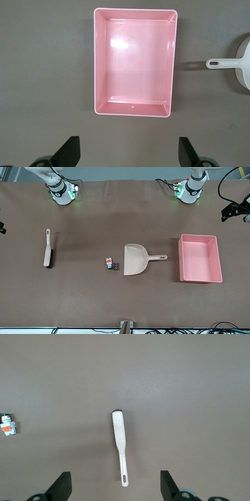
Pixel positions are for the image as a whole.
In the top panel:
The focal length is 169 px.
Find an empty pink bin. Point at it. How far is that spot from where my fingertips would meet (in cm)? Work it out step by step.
Where the fingertips would meet: at (129, 146), depth ~ 16.4 cm
Empty pink bin: at (134, 61), depth ~ 60.5 cm
Ahead = object depth - fingertip depth = 60.5 - 16.4 = 44.1 cm
Right of the fingertips ~ -0.9 cm
Down from the fingertips ~ -14.0 cm
Total distance = sqrt(ahead**2 + right**2 + down**2) = sqrt(44.1**2 + (-0.9)**2 + (-14.0)**2) = 46.3 cm
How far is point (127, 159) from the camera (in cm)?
66.6
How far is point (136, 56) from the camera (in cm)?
60.2
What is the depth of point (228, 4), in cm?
56.7
